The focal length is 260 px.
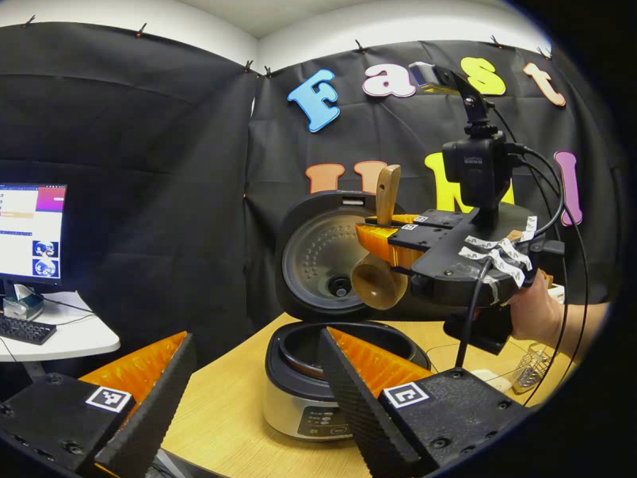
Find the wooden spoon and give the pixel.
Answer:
(379, 273)

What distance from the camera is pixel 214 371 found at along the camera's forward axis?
424mm

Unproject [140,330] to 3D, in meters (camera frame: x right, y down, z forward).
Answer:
(-0.623, 0.402, 0.692)

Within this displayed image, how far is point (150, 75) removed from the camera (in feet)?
1.94

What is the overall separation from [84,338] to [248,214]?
0.82 m

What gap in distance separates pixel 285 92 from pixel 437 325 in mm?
1290

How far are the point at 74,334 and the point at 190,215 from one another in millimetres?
639

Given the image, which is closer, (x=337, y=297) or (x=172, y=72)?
(x=337, y=297)

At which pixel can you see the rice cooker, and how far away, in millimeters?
(308,384), 236 millimeters

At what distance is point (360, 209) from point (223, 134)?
0.88m

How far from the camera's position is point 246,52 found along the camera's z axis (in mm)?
1405

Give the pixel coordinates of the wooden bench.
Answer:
(228, 426)

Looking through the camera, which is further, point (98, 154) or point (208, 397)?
point (98, 154)

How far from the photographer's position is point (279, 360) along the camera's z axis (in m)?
0.28

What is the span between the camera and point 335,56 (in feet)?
2.97

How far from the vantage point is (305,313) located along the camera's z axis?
0.42m

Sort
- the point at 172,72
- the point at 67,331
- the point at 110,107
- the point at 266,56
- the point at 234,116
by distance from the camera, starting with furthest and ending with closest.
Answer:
the point at 266,56 > the point at 234,116 > the point at 172,72 > the point at 110,107 > the point at 67,331

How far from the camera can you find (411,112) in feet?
2.58

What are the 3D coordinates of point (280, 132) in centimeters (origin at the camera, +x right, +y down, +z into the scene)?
(-14.9, -54.3, 103.1)

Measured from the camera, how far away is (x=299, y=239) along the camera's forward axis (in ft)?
1.22
